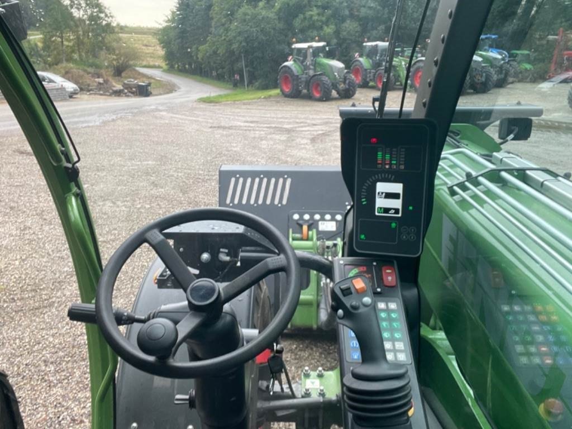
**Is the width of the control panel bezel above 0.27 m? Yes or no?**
No

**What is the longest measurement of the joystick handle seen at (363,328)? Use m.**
0.2 m, roughly.

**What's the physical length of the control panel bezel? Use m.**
Probably 0.3 m.

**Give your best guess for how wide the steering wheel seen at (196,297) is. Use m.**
0.4 m or so.

